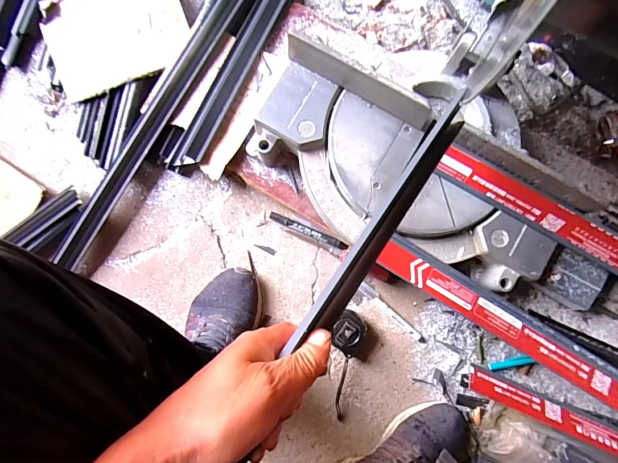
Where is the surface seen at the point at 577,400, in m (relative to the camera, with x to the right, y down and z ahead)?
(0.450, 0.284, 0.600)

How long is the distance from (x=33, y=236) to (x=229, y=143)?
13.85 inches

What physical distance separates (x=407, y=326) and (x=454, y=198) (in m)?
0.230

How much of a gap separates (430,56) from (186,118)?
15.71 inches

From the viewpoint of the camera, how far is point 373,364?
610 mm

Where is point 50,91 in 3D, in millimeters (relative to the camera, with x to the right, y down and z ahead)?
(-457, -249, 634)

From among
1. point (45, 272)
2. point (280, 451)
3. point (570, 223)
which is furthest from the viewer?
point (280, 451)

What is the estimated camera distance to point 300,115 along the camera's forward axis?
1.752 ft

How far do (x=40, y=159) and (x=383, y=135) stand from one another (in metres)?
0.593

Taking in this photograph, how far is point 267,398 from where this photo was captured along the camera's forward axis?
222 mm

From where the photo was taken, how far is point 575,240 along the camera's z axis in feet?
1.650

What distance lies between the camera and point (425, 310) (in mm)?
618

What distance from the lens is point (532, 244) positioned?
512 millimetres

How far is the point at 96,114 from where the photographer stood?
62.1cm

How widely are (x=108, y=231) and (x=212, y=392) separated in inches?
19.66

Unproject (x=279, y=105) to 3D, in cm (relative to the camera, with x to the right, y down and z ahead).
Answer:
(-4.4, -18.8, 53.3)

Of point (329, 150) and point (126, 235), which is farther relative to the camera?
point (126, 235)

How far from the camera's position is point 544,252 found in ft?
1.680

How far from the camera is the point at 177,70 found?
0.617 m

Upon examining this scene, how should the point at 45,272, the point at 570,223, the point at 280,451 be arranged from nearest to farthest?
the point at 45,272 < the point at 570,223 < the point at 280,451

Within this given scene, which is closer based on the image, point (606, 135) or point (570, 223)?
point (570, 223)

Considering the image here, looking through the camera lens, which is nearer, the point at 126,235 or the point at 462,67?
the point at 462,67

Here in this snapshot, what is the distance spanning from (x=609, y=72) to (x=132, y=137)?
31.86 inches
